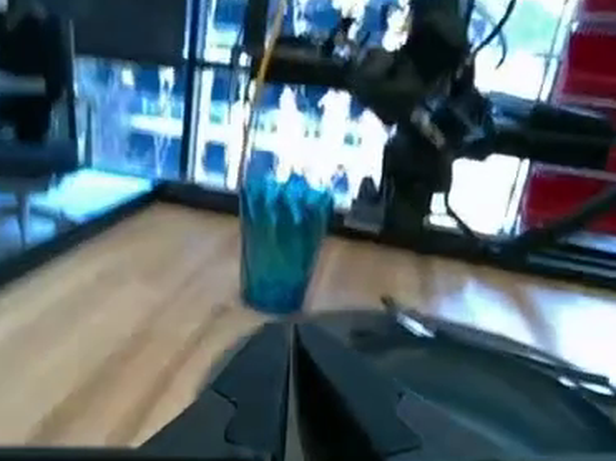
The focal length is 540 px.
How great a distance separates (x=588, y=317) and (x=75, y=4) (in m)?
2.743

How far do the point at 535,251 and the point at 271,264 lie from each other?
416mm

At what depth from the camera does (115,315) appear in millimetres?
441

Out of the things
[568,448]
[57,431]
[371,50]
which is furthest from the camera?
[371,50]

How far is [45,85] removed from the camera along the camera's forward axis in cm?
228.1

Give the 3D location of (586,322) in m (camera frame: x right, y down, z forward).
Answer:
(0.280, 0.095, 0.577)

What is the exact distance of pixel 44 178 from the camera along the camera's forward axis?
2.260 meters

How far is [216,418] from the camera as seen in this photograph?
64 mm

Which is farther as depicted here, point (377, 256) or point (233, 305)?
point (377, 256)

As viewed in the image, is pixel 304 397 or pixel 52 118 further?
pixel 52 118

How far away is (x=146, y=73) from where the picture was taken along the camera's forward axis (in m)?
2.731

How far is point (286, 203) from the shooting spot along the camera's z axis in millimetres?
475

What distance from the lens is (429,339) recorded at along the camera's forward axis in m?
0.457

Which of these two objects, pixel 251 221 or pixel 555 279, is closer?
pixel 251 221

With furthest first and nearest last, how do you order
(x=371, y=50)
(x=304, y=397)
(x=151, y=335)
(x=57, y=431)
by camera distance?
(x=371, y=50) > (x=151, y=335) > (x=57, y=431) > (x=304, y=397)

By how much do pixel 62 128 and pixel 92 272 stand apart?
2.073 m

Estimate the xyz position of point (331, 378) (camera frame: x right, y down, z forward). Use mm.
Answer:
(3, 22, 79)

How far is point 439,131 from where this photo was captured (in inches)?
23.62

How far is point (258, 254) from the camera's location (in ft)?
1.598

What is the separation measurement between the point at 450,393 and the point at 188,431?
37.1 cm

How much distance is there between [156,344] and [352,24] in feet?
1.308

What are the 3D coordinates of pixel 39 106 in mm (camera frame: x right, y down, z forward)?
(-1186, -548, 2263)

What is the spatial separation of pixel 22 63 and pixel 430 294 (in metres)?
2.358
